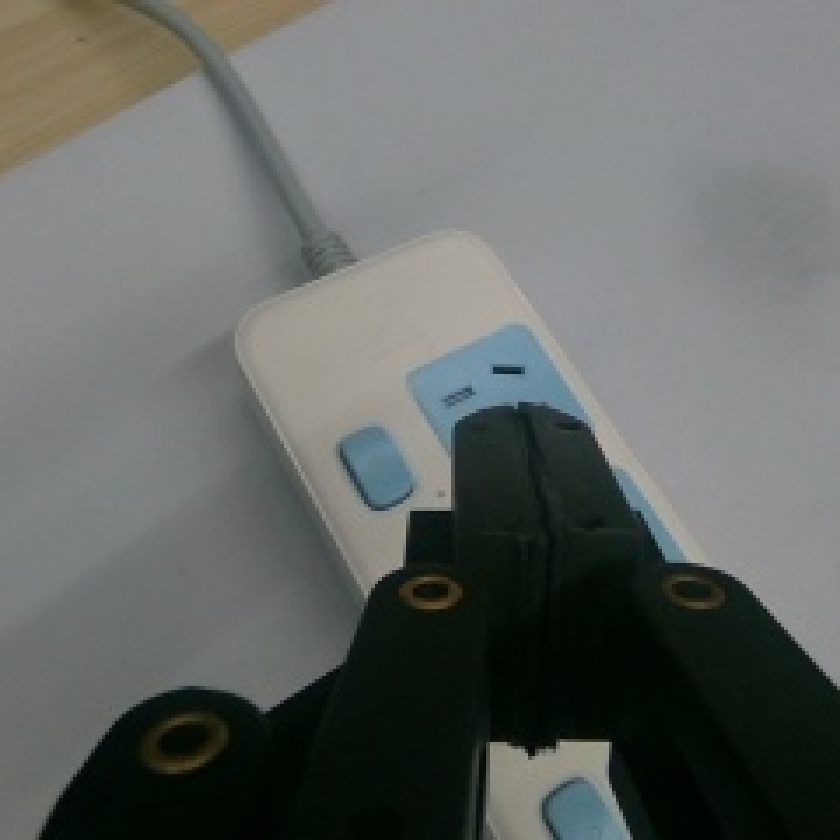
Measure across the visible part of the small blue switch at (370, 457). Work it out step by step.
Real size ≈ 1.8 cm
Endpoints: (355, 431), (395, 501)
Size in pixels = sqrt((395 - 355)^2 + (501 - 431)^2) = 81 px
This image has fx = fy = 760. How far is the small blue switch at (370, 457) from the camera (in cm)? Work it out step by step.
Depth = focal length * real size / size in pixels = 760 * 1.8 / 81 = 16.9 cm
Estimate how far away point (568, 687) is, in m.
0.08
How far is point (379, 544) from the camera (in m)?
0.16
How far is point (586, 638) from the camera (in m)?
0.08
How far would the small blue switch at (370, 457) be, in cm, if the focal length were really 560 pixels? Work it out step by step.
Depth = focal length * real size / size in pixels = 560 * 1.8 / 81 = 12.4 cm
